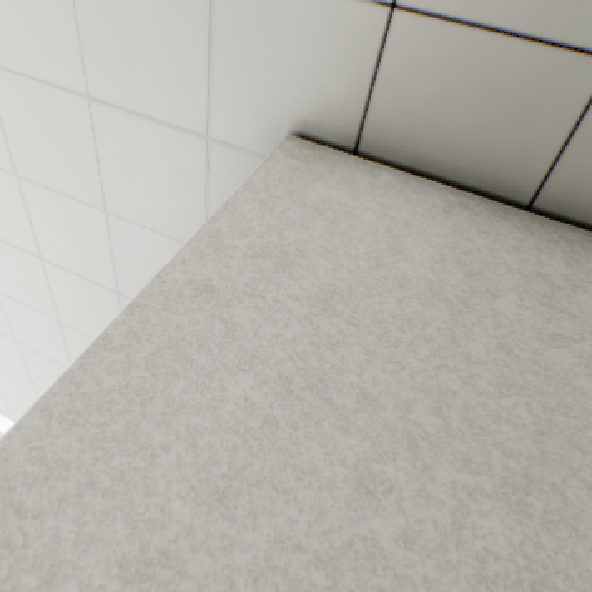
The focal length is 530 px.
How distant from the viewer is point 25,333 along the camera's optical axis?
11.0ft

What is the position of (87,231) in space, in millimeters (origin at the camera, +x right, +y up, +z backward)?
(-984, 291, -2415)

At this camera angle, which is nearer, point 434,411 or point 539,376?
point 434,411

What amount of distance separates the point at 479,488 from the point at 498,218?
827mm

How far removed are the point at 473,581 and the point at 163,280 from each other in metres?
0.83

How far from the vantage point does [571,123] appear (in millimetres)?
1415

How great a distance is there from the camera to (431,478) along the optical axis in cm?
95

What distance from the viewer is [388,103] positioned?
155 cm

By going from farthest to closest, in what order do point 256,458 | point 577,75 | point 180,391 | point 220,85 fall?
point 220,85, point 577,75, point 180,391, point 256,458

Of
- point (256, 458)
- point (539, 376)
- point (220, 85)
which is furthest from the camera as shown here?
point (220, 85)

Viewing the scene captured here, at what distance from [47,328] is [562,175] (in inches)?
112

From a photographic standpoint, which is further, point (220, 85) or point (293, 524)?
point (220, 85)

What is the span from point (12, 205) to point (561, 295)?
2.38 m

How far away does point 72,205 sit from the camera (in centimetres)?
234

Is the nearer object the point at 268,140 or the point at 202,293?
the point at 202,293

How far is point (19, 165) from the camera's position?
232 centimetres

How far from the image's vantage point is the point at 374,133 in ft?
5.28

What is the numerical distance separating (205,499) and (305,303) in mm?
509

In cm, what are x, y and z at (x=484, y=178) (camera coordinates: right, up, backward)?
(50, 31, -157)

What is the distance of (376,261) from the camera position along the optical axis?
4.40ft

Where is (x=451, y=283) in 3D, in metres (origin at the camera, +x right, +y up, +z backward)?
(0.36, 0.02, -1.33)

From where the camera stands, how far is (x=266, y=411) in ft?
3.24

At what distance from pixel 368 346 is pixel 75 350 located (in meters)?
2.59
